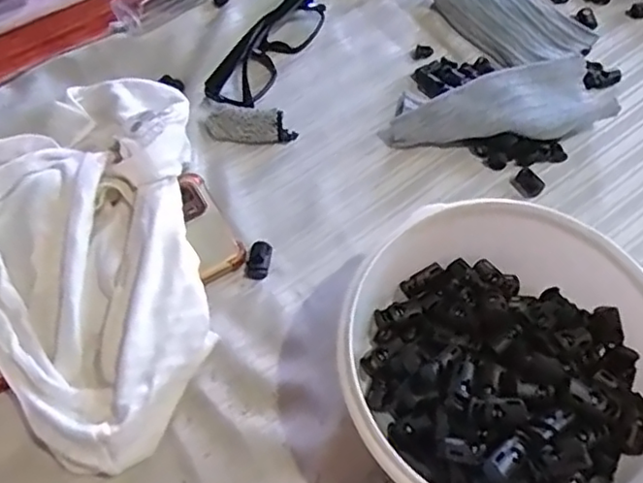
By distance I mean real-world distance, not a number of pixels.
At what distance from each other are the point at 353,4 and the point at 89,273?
1.082 feet

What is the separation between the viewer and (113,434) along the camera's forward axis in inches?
12.86

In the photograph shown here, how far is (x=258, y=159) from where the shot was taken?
455mm

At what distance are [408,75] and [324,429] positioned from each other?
279 mm

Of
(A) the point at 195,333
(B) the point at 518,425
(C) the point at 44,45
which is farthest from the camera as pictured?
(C) the point at 44,45

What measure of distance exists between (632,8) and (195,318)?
1.464 ft

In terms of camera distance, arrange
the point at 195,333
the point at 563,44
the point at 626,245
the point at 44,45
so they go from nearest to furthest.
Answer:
the point at 195,333
the point at 626,245
the point at 563,44
the point at 44,45

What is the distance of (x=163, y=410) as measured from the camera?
34.2 cm

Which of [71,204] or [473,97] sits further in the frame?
[473,97]

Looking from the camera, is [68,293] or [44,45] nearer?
[68,293]

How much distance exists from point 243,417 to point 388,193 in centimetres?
17.8

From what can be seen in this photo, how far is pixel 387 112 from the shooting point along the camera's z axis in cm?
46.4

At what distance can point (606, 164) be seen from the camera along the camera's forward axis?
438mm

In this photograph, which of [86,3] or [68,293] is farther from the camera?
[86,3]

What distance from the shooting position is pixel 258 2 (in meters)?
0.52

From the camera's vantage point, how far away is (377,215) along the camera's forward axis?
425 millimetres

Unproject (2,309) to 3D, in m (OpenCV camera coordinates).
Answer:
(-0.184, 0.038, 0.365)

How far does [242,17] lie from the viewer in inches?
19.94

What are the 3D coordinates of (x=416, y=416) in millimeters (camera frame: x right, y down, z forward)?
(50, 90, 327)

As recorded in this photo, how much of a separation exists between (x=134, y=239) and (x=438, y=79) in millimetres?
263

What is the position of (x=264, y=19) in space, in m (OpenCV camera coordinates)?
(-0.047, -0.184, 0.499)

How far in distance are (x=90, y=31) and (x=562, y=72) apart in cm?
41.9

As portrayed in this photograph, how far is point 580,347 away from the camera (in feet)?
1.08
